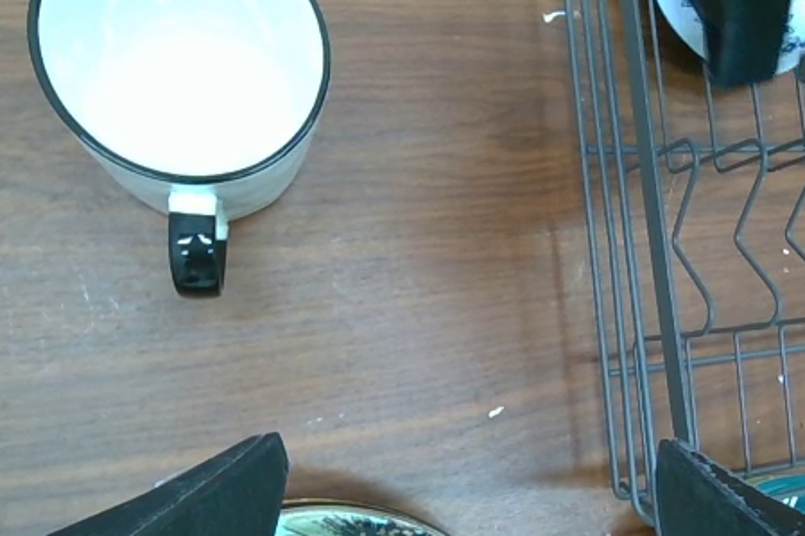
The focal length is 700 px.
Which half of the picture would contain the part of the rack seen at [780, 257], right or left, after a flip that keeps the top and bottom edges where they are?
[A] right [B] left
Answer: [B] left
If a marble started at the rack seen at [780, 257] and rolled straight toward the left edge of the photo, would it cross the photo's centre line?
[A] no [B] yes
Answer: [B] yes
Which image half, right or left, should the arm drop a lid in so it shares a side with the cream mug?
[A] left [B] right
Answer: [A] left
